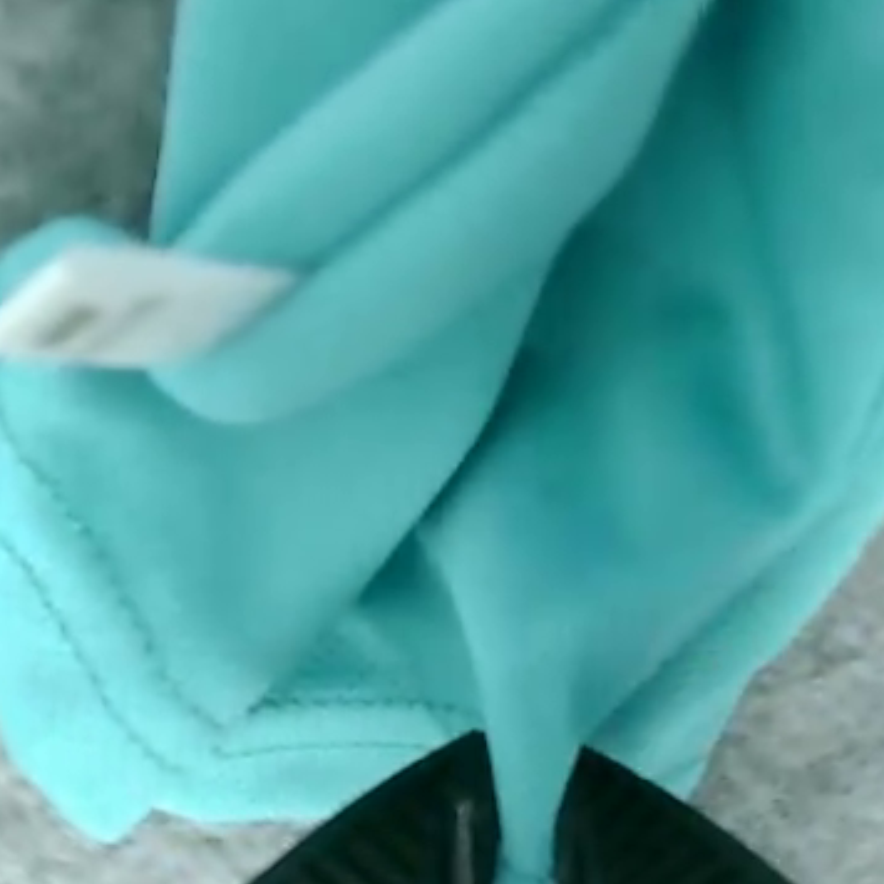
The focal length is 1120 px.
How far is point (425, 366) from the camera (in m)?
0.104
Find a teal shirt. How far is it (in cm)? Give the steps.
Position in the image: (634, 361)
Opposite edges: (171, 67), (860, 547)
Apparent size = sqrt((860 - 171)**2 + (547 - 67)**2) = 840 px
True size ~ 8.3 cm
Distance from the camera = focal length * true size / apparent size = 1120 * 8.3 / 840 = 11.1 cm
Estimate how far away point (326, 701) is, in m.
0.129
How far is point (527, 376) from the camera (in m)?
0.112
